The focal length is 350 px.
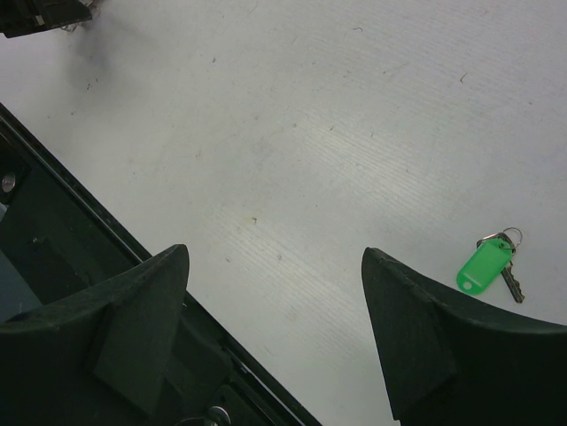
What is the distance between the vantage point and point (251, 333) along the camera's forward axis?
13.25 inches

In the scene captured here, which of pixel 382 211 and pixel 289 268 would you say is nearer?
pixel 382 211

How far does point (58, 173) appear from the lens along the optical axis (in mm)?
474

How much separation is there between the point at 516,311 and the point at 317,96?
0.810 ft

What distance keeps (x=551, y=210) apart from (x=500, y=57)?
129 millimetres

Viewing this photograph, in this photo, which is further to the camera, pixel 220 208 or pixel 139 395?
pixel 220 208

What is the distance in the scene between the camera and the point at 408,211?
29.5 centimetres

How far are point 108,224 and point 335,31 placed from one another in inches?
13.44

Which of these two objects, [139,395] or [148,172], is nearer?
[139,395]

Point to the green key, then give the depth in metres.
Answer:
(485, 264), 0.265 metres

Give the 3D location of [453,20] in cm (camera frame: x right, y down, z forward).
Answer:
(14.8, -16.5, 29.9)

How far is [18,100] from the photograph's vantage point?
0.527 meters

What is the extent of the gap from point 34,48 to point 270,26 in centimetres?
40.1

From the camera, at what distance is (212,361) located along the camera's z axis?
350 mm

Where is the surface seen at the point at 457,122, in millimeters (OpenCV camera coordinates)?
(146, -74, 288)

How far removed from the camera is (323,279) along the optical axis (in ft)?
1.036

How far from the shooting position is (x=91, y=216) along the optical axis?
44.1 cm

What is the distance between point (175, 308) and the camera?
0.132m
